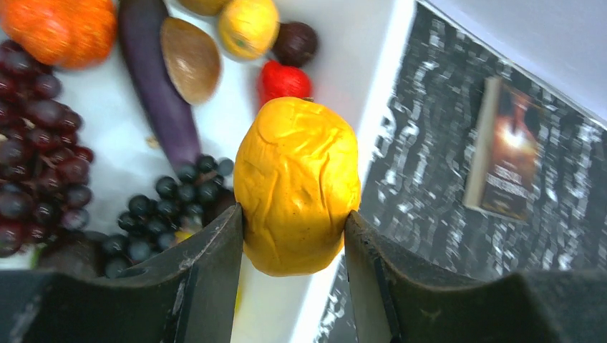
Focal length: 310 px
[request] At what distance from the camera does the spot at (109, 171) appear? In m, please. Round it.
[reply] That's 0.29 metres.
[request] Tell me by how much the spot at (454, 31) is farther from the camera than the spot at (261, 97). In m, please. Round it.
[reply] Approximately 0.14 metres.
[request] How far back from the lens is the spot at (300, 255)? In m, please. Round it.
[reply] It's roughly 0.13 metres from the lens.
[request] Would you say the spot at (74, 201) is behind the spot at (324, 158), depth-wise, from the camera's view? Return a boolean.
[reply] true
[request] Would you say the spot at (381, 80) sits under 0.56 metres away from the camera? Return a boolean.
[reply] true
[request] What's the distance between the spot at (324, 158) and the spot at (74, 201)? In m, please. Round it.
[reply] Around 0.23 metres.
